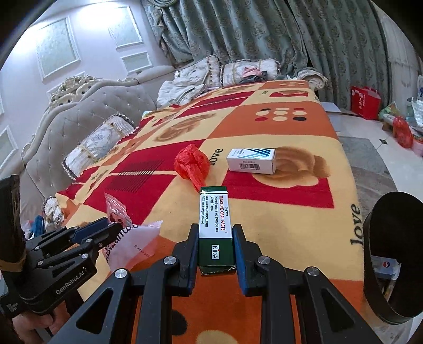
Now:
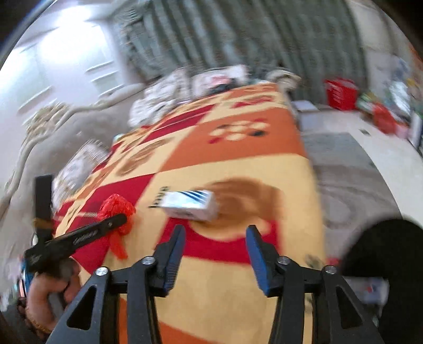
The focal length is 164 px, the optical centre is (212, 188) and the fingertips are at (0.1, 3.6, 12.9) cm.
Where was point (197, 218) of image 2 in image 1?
[260, 170]
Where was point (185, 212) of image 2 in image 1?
[252, 163]
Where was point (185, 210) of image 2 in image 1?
[253, 161]
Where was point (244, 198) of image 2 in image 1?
[298, 161]
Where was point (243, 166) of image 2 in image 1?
[292, 140]
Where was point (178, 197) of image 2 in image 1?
[246, 152]
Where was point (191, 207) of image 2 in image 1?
[260, 159]
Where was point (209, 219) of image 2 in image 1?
[271, 172]
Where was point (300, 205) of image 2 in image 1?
[342, 172]
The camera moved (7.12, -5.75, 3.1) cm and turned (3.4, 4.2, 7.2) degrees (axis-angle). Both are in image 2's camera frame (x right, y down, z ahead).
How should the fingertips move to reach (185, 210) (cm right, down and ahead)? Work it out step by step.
In image 1: (253, 161)
Lens distortion: small
With the camera's turn undone = (253, 161) rotated by (-3.4, -4.2, -7.2) degrees = (237, 167)
Shift in x = 237 − 185 = 52 px
Pixels from centre = 237 − 212 = 25 px
Depth = (focal length × move right − pixels from centre × move ahead) / shift = (164 × 7.12 − 25 × 3.1) / 52 = (1167.68 − 77.5) / 52 = 1090.18 / 52 = 21.0 cm
Right of the camera = (x − centre x) × depth / focal length = (185 − 212) × 21.0 / 164 = -3.5 cm
Down from the camera = (y − centre y) × depth / focal length = (210 − 188) × 21.0 / 164 = 2.8 cm
From the fingertips = (right, down, depth) − fingertips = (-3.5, 2.8, 21.0) − (0.1, 3.6, 12.9) = (-3.6, -0.8, 8.1) cm
Between the fingers? no
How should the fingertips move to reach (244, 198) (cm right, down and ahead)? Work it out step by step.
In image 1: (298, 161)
Lens distortion: too large to triangulate
Estimated depth ≈ 21.5 cm
Right of the camera = (x − centre x) × depth / focal length = (244 − 212) × 21.5 / 164 = 4.2 cm
Down from the camera = (y − centre y) × depth / focal length = (198 − 188) × 21.5 / 164 = 1.3 cm
From the fingertips = (right, down, depth) − fingertips = (4.2, 1.3, 21.5) − (0.1, 3.6, 12.9) = (4.1, -2.3, 8.6) cm
Between the fingers? no
